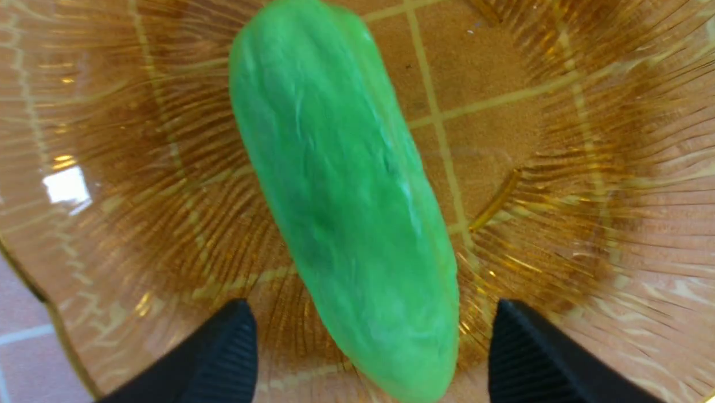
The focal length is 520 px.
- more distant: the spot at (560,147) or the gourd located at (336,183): spot at (560,147)
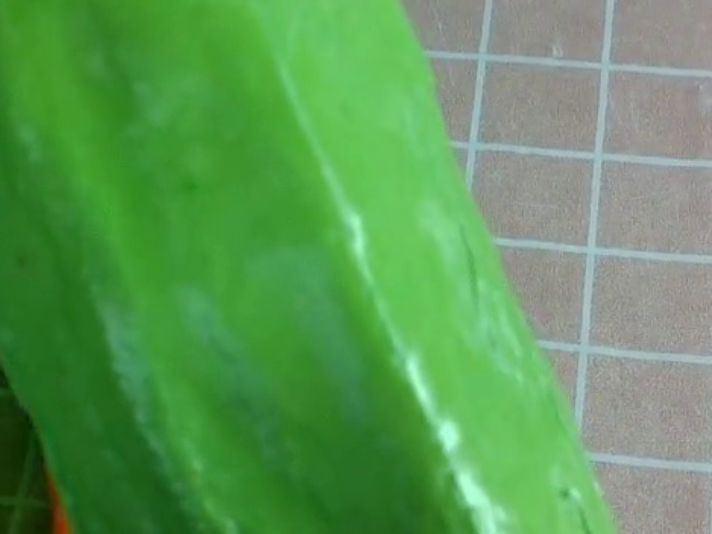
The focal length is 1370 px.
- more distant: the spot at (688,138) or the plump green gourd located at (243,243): spot at (688,138)
